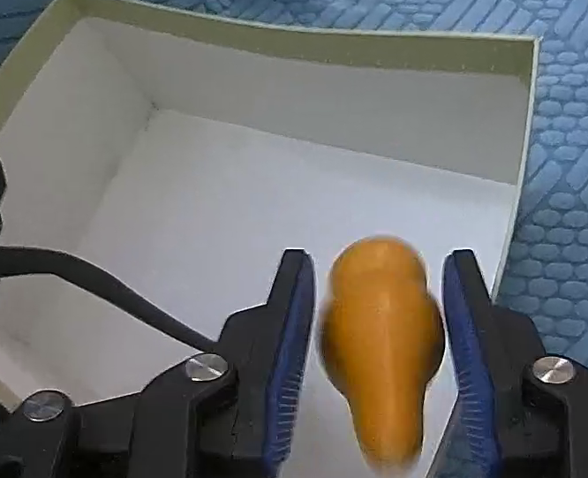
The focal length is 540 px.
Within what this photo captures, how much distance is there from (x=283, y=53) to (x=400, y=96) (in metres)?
0.050

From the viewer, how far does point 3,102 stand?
24.4 centimetres

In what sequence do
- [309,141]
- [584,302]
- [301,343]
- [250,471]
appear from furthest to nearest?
[309,141]
[584,302]
[301,343]
[250,471]

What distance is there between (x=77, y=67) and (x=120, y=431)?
9.82 inches

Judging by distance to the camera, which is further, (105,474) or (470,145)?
(470,145)

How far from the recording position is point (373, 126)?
0.792 feet

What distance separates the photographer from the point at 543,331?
0.726ft

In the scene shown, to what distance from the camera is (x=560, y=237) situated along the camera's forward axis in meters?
0.233

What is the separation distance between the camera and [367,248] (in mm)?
107

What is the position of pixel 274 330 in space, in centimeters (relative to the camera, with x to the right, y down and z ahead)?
(-0.4, 1.6, 9.6)

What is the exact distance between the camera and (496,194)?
248 millimetres

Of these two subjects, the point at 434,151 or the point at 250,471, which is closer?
the point at 250,471

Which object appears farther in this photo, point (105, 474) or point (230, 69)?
point (230, 69)

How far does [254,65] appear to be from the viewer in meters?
0.228

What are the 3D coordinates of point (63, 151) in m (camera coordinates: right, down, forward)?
(-0.133, -0.044, 0.288)

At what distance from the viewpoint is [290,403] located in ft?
0.290

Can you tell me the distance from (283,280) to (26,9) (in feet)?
0.785

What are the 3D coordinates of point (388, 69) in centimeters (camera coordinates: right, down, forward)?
(3.4, -6.1, 18.8)

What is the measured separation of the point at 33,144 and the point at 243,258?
130 mm

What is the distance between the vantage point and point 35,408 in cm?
7.6

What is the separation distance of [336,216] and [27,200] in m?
0.170

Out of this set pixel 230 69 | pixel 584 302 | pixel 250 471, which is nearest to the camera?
pixel 250 471

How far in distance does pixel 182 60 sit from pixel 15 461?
0.743 ft
